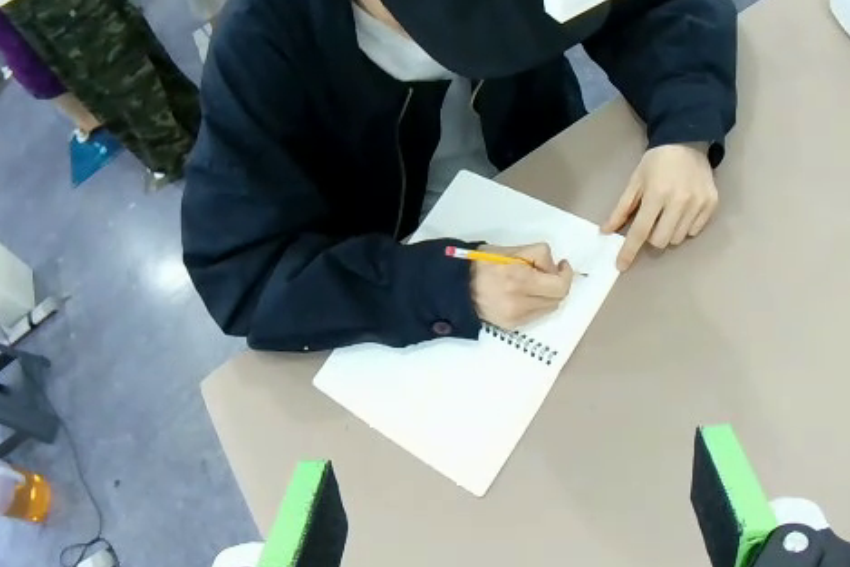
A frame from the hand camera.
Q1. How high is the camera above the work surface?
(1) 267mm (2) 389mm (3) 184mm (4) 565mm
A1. 4

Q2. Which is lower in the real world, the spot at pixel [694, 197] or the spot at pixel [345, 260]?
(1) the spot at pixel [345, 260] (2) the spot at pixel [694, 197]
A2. 2

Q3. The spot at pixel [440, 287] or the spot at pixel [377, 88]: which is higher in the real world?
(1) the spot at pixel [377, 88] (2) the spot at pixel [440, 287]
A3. 1

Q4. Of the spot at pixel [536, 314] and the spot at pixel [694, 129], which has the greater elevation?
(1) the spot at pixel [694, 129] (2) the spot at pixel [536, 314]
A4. 1

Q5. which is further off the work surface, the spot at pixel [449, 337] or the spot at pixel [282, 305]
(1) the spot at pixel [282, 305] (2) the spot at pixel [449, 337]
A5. 1

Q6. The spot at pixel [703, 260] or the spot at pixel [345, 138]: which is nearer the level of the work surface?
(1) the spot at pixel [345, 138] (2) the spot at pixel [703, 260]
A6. 2

